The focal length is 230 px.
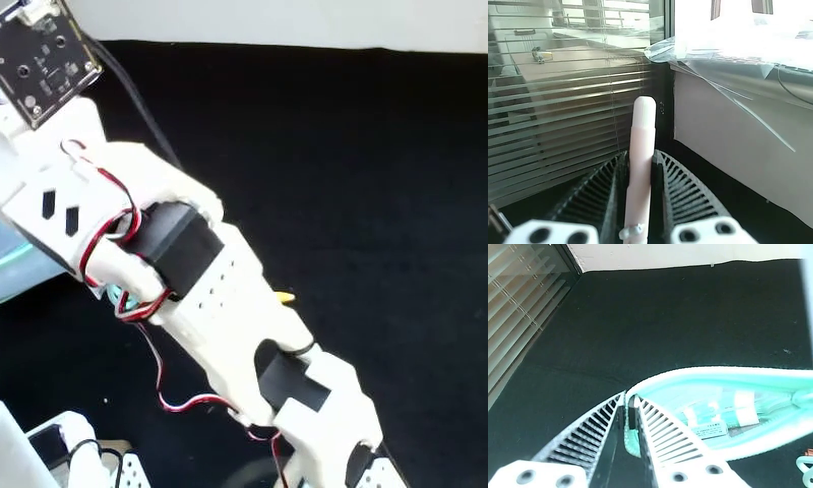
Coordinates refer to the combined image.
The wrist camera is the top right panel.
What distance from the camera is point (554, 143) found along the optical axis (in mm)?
617

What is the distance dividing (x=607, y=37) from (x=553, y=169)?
38.6 centimetres

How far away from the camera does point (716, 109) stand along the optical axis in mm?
596

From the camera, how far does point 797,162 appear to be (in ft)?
1.450

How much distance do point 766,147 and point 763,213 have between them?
14.9 centimetres

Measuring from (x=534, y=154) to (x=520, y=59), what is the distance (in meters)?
0.235

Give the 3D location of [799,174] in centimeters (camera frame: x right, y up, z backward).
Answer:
(29.1, -10.5, -44.4)

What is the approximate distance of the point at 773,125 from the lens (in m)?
0.464

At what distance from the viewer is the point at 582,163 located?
678mm

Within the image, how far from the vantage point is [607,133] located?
700mm

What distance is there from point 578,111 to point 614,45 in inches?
8.05

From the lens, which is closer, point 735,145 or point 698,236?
point 698,236

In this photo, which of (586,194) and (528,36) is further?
(528,36)

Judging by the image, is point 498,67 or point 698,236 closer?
point 698,236

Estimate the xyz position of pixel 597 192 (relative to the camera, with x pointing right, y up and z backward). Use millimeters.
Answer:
(-22, -31, -98)

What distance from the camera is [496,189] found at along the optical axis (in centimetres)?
56.5

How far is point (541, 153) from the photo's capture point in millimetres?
603

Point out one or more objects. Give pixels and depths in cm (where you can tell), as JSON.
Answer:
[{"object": "blinds", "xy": [564, 127], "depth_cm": 62.1}, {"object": "pink pen", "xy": [641, 147]}]
